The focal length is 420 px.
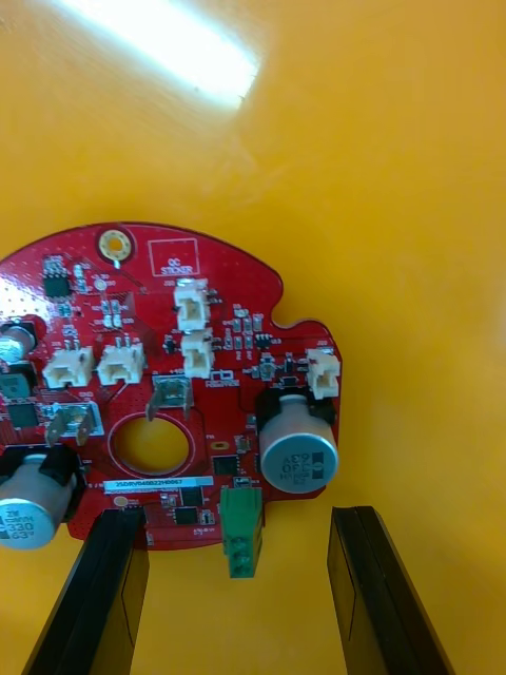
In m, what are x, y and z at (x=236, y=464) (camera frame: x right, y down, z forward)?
(-0.002, 0.034, 0.102)

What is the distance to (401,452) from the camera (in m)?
0.111

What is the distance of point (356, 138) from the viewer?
3.54 inches

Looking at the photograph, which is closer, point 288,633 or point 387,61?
point 387,61

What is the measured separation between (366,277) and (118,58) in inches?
2.84

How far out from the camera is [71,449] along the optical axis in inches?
3.90

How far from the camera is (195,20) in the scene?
0.276ft

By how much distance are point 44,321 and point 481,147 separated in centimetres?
10.2

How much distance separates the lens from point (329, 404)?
0.087m

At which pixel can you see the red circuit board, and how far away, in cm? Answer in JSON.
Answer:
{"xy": [158, 369], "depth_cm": 9.1}

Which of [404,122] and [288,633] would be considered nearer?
[404,122]

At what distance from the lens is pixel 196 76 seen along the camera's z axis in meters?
0.087

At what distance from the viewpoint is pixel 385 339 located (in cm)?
10.2

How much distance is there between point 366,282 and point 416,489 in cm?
6.1

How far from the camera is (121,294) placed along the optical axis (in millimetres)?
84

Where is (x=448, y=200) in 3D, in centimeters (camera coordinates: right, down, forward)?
(4.7, -2.9, 9.3)

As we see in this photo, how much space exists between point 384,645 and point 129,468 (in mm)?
66
